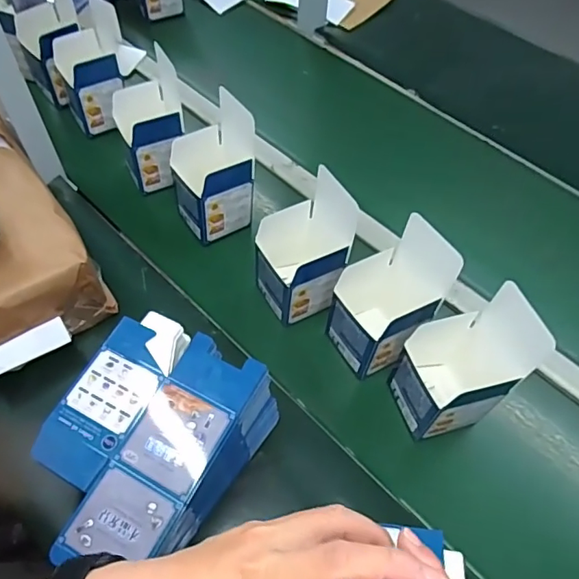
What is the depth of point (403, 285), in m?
0.539
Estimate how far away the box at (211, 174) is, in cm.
70.8
